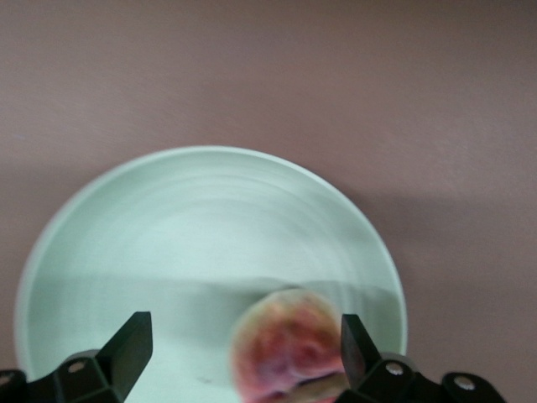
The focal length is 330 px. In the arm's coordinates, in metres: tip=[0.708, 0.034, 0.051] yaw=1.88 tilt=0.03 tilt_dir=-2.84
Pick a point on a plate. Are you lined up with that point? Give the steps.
Plate: pixel (185, 234)
Going straight down, the gripper lands at: (253, 288)
Offset right in the image ≈ -0.042 m
Offset up in the image ≈ 0.036 m
Image right, in the arm's axes = (cos(yaw), sin(yaw)) = (cos(1.88), sin(1.88)) = (-0.304, 0.953)
Image up, in the arm's axes = (-sin(yaw), cos(yaw)) = (-0.953, -0.304)
Move = offset right × image right + offset up × image up = -0.042 × (-0.304, 0.953) + 0.036 × (-0.953, -0.304) = (-0.022, -0.051) m
Goal = tip + move = (0.708, 0.034) + (-0.022, -0.051) = (0.686, -0.017) m
Distance to move = √((-0.022)² + (-0.051)²) = 0.056 m
Lined up (within 0.02 m)? 0.056 ≥ 0.02, so no
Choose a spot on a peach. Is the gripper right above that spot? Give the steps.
Peach: pixel (286, 354)
Going straight down, the gripper lands at: (253, 288)
Offset right in the image ≈ 0.018 m
Offset up in the image ≈ -0.016 m
Image right, in the arm's axes = (cos(yaw), sin(yaw)) = (cos(1.88), sin(1.88)) = (-0.304, 0.953)
Image up, in the arm's axes = (-sin(yaw), cos(yaw)) = (-0.953, -0.304)
Move = offset right × image right + offset up × image up = 0.018 × (-0.304, 0.953) + (-0.016) × (-0.953, -0.304) = (0.010, 0.022) m
Goal = tip + move = (0.708, 0.034) + (0.010, 0.022) = (0.718, 0.056) m
Distance to move = √(0.010² + 0.022²) = 0.024 m
Lined up (within 0.02 m)? 0.024 ≥ 0.02, so no
